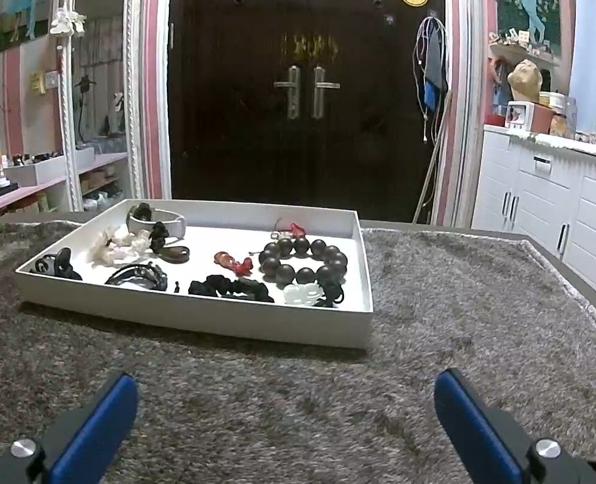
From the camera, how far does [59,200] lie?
154.1 cm

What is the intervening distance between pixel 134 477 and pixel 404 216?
194.3 centimetres

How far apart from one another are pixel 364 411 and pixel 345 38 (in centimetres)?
183.0

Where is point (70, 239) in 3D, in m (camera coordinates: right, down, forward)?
(-0.259, -0.007, 0.362)

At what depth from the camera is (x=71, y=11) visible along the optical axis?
1.259 meters

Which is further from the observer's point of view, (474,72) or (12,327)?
(474,72)

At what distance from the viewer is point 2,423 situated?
0.152 m

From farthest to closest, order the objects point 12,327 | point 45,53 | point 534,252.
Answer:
1. point 45,53
2. point 534,252
3. point 12,327

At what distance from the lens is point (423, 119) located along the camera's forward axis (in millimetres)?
1756

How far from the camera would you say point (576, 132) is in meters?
1.105

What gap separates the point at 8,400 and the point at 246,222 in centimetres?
35.8

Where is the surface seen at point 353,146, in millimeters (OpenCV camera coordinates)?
(287, -492, 1824)

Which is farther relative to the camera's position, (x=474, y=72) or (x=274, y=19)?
(x=274, y=19)

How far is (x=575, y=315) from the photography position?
303 millimetres

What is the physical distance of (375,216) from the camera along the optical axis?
1.961 m

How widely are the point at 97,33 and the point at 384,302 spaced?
186.3cm

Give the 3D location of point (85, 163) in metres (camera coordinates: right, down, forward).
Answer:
(-1.117, -0.433, 1.679)

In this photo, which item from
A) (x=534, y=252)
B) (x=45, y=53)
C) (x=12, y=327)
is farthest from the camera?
(x=45, y=53)

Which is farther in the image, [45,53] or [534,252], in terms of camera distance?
[45,53]

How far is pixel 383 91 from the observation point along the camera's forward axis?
5.626 ft

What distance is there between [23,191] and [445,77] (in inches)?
81.25

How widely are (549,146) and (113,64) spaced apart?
1.886 meters

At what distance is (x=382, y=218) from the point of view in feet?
6.446
